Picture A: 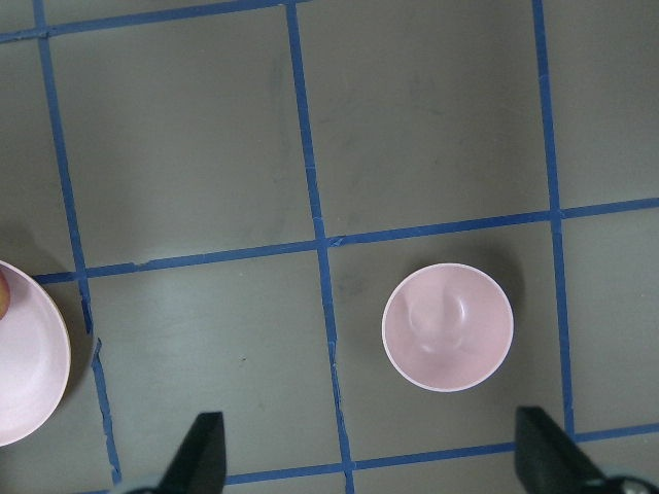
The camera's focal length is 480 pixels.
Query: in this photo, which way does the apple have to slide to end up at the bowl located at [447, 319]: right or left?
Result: right
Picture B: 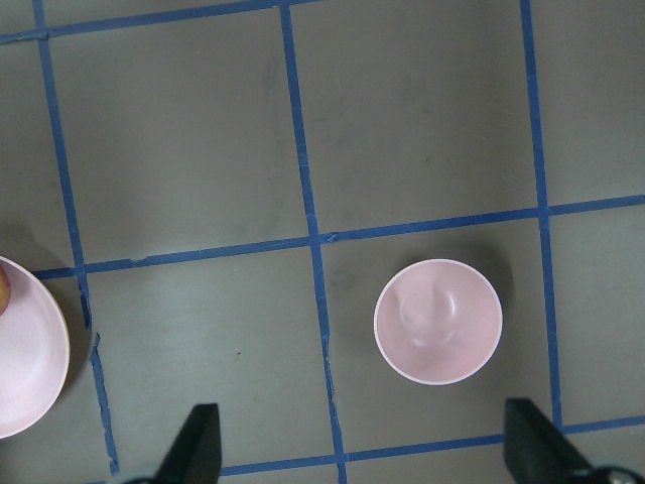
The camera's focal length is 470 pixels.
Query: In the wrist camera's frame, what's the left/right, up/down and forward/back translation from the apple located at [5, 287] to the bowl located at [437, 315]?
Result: right by 43.2 centimetres, then down by 3.1 centimetres, then forward by 2.7 centimetres
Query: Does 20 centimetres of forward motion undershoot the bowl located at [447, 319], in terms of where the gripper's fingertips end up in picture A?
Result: yes
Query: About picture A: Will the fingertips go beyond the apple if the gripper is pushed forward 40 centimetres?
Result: yes
